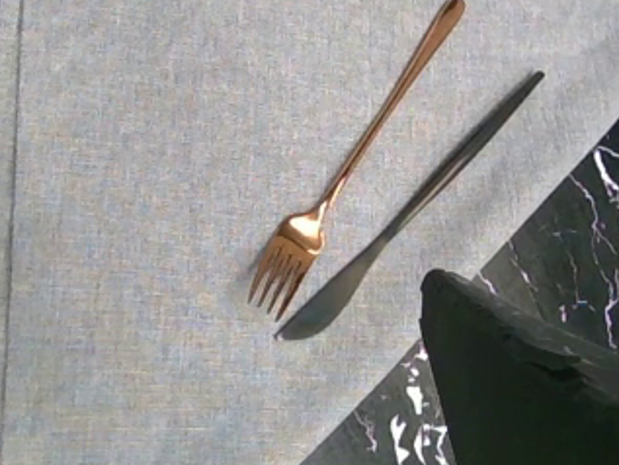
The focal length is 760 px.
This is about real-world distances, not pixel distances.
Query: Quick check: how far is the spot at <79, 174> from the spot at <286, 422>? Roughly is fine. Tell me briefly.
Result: Around 15 centimetres, point to point.
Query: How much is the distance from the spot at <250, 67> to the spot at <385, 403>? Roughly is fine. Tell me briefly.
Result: Close to 18 centimetres.
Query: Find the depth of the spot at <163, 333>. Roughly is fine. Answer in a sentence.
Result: Its depth is about 35 centimetres.
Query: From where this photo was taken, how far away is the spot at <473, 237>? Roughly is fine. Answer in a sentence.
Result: It's 41 centimetres away.
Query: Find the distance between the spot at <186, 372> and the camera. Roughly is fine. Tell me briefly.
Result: 35 centimetres, roughly.
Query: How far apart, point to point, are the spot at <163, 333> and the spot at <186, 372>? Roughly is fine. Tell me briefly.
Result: Roughly 2 centimetres.
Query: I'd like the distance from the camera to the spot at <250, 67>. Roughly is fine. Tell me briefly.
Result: 38 centimetres or so.
